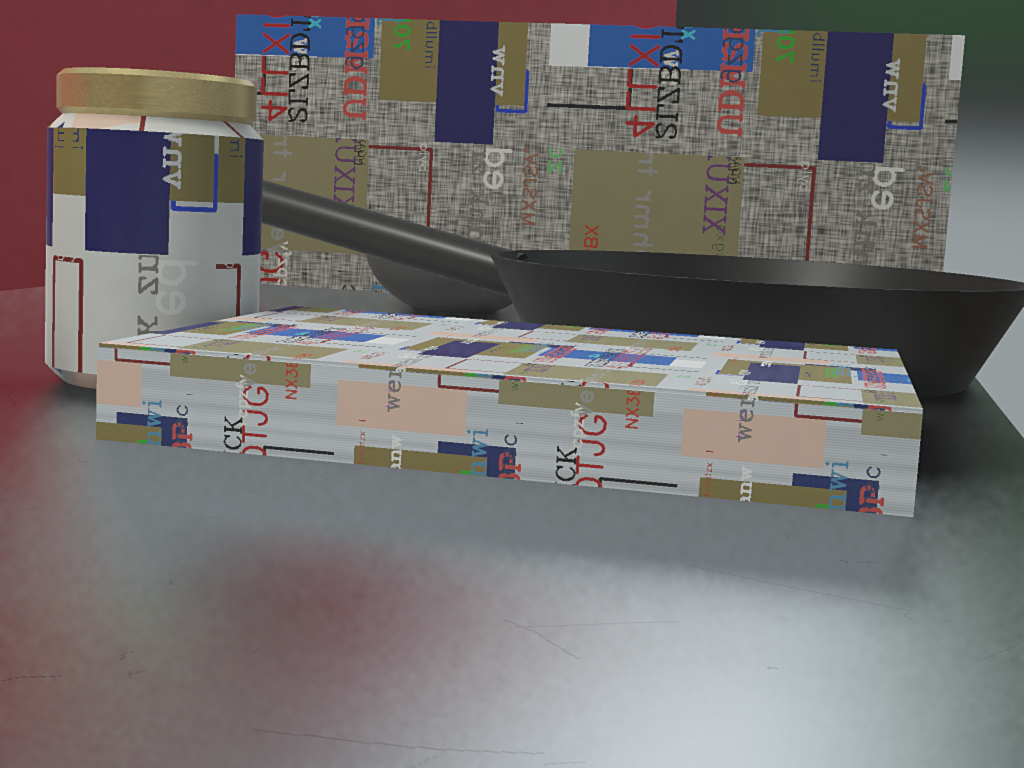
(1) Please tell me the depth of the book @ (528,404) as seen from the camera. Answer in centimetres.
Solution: 37.7 cm
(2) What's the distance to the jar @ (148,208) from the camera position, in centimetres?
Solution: 47.9 cm
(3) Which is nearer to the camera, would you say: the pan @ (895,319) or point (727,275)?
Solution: The pan @ (895,319)
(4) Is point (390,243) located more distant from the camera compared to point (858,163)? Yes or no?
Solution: No
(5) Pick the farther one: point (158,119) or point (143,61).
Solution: Point (143,61)
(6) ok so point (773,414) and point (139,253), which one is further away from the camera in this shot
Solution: Point (139,253)
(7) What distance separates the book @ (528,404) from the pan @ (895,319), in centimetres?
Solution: 22.6 cm
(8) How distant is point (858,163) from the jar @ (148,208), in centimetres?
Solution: 71.4 cm
